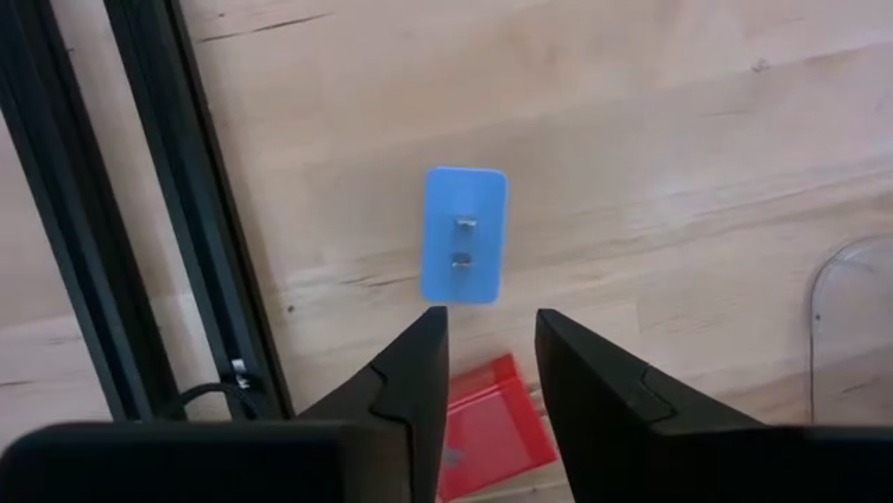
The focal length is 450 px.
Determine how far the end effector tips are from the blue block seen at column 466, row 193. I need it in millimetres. 64 mm
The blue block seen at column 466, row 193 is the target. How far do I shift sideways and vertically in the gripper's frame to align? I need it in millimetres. 5 mm to the left / 22 mm up
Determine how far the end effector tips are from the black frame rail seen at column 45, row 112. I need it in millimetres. 218 mm
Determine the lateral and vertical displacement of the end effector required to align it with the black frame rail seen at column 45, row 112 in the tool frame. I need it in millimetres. 185 mm to the left / 48 mm up
